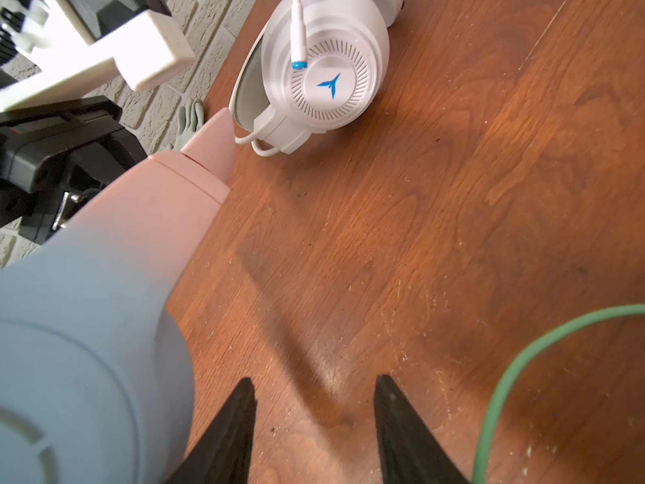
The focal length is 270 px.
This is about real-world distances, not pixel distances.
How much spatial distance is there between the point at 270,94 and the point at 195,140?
109 mm

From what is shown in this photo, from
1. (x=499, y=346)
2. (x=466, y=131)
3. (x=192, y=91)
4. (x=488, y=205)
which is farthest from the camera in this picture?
(x=192, y=91)

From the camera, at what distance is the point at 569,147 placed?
0.146 m

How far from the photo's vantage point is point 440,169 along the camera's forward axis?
0.186 m

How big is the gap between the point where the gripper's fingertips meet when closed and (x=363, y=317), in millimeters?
100

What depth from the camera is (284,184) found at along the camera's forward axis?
28.7cm

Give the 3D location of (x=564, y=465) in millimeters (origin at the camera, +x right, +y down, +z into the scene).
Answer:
(100, 86, 118)

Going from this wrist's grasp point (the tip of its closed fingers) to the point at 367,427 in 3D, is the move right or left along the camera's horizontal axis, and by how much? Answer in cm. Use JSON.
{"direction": "right", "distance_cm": 3.1}

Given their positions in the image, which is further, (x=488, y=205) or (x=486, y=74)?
(x=486, y=74)

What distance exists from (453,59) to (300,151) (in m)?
0.152

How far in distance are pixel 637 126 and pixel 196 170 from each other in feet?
0.670

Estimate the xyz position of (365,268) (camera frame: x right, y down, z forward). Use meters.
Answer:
(0.030, 0.018, 0.200)

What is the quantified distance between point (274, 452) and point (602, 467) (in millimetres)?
183

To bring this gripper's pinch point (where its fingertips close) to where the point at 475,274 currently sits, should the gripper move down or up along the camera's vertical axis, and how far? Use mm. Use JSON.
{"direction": "up", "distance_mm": 31}

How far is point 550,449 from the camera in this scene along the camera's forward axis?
0.399 feet

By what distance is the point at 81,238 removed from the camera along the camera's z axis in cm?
7.3

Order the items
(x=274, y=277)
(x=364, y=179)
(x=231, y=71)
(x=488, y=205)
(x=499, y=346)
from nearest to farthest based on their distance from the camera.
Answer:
(x=499, y=346), (x=488, y=205), (x=364, y=179), (x=274, y=277), (x=231, y=71)

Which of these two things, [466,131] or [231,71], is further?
[231,71]

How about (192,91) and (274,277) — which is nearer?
(274,277)

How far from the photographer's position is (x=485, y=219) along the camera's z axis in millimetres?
161

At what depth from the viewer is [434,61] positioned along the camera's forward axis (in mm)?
213

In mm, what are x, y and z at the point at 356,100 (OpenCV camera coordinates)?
(27, -105, 215)

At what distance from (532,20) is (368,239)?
0.550 ft

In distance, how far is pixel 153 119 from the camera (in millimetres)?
554

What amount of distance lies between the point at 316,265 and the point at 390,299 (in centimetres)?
7.1

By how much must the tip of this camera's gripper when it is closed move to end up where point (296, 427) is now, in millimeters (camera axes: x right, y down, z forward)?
(-15, 77, 103)

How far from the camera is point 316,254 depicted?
232mm
